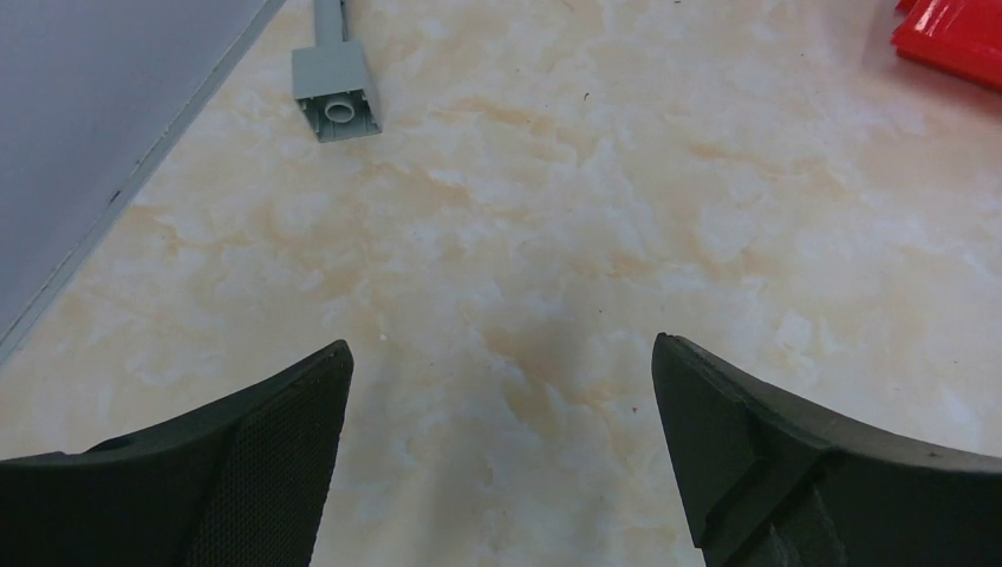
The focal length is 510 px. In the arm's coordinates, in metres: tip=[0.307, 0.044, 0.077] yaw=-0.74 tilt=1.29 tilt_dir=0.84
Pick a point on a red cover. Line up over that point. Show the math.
Red cover: at (948, 36)
Spot straight below the gripper: (511, 393)
Gap right in the image ≈ 0.189 m
Gap up in the image ≈ 0.146 m
Image right, in the arm's axes = (cos(yaw), sin(yaw)) = (cos(-0.74), sin(-0.74)) = (0.738, -0.674)
Image up, in the arm's axes = (-sin(yaw), cos(yaw)) = (0.674, 0.738)
Move = gap right × image right + gap up × image up = 0.189 × (0.738, -0.674) + 0.146 × (0.674, 0.738) = (0.238, -0.020) m
New position = tip + move = (0.307, 0.044) + (0.238, -0.020) = (0.545, 0.024) m
Distance to move = √(0.238² + (-0.020)²) = 0.239 m
Lined up before the move (within 0.02 m)? 0.239 ≥ 0.02, so no
